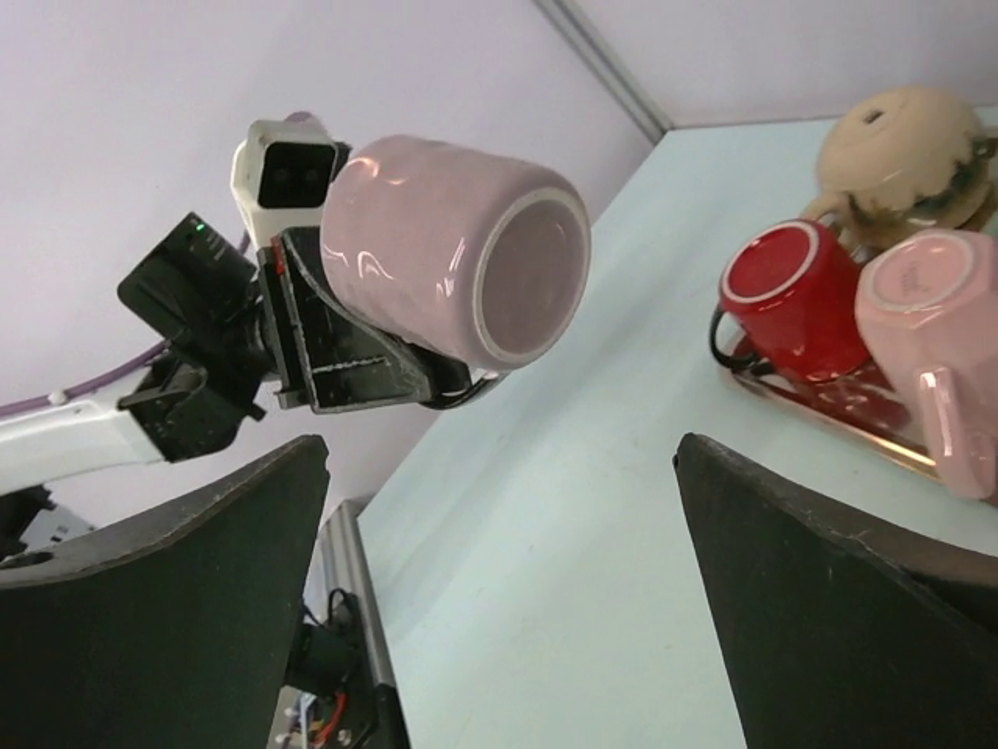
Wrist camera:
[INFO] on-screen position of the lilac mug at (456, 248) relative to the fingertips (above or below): above
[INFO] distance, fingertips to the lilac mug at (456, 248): 9 cm
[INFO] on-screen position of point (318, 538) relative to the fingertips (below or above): below
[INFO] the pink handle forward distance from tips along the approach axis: 7 cm
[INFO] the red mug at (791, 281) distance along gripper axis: 21 cm
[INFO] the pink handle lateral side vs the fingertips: right
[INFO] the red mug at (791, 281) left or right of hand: right
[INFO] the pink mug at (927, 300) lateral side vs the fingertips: right
